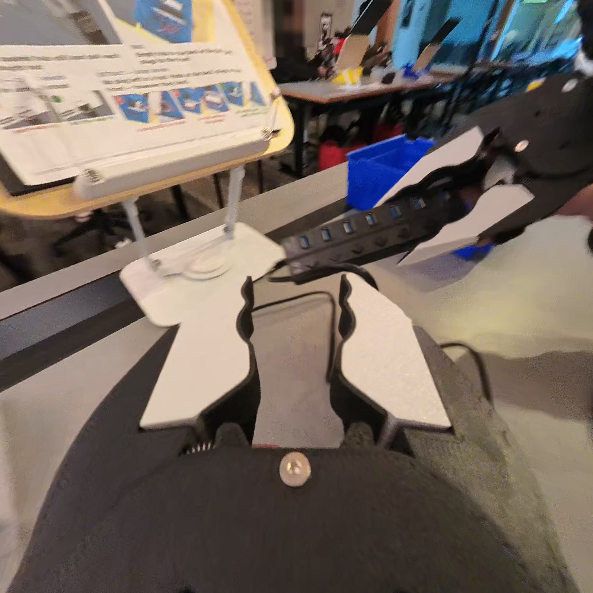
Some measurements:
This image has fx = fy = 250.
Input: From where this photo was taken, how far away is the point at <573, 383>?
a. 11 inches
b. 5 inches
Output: a. 11 inches
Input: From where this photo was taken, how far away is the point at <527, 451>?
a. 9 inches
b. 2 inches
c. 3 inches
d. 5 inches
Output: a. 9 inches
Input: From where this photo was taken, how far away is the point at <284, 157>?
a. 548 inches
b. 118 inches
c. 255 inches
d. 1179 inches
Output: b. 118 inches
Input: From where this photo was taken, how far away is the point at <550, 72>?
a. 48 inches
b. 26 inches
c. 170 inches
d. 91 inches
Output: c. 170 inches
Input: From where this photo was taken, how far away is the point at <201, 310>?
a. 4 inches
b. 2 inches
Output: a. 4 inches
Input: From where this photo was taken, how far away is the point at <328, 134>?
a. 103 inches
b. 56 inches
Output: a. 103 inches
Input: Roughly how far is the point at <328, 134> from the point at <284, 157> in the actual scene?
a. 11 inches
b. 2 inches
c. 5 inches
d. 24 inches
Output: d. 24 inches
